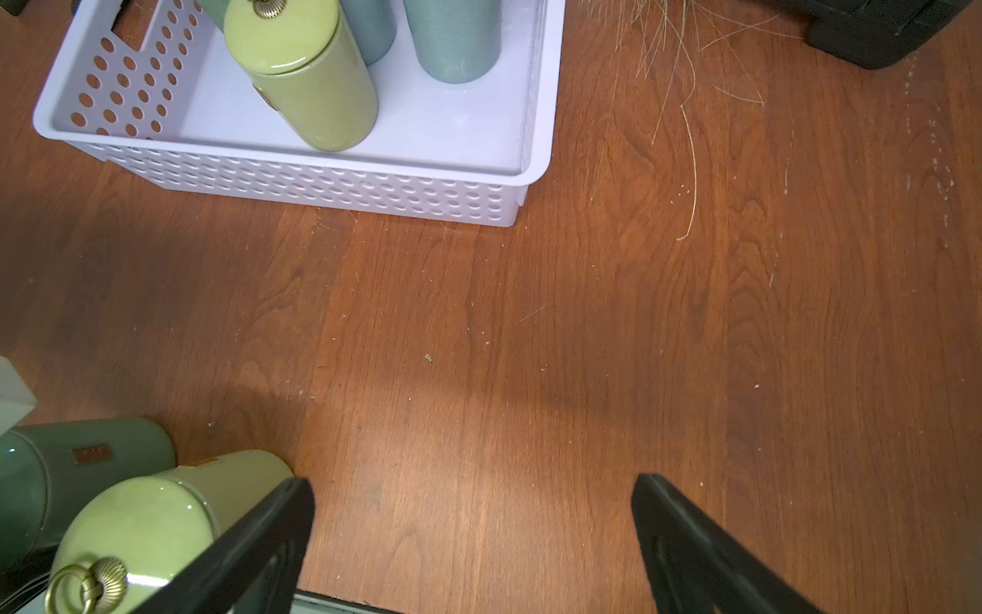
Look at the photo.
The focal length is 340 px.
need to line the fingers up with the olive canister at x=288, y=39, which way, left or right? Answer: Left!
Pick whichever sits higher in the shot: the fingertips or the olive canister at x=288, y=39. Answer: In the shot, the olive canister at x=288, y=39 appears higher than the fingertips.
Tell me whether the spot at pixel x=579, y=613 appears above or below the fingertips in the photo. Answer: In the photo, the spot at pixel x=579, y=613 is below the fingertips.
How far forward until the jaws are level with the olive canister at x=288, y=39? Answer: That'd be 19.8 cm.
